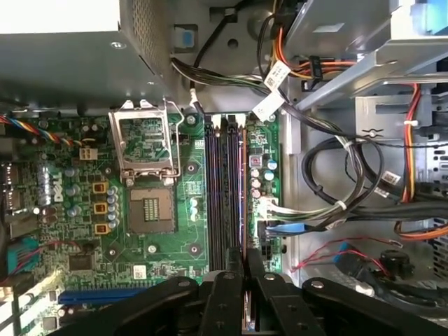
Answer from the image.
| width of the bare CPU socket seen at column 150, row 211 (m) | 0.040 |
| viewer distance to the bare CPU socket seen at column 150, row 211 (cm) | 25.0 |
